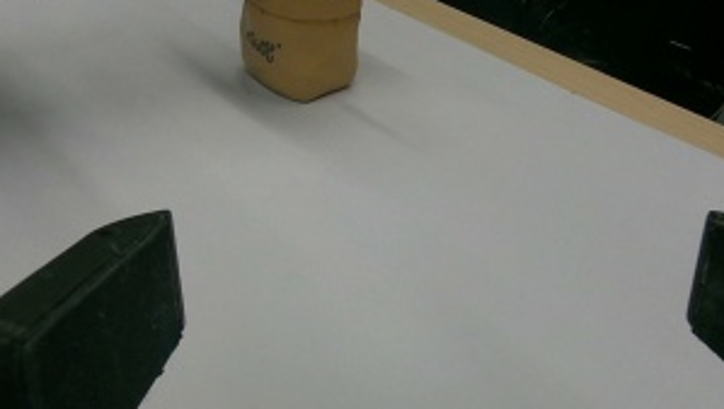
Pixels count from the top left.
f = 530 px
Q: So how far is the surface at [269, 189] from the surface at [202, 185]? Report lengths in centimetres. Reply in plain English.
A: Straight line: 3.6 cm.
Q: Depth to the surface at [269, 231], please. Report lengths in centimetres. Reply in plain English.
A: That's 26.3 cm.
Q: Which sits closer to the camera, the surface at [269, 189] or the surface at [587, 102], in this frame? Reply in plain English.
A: The surface at [269, 189] is the nearer one.
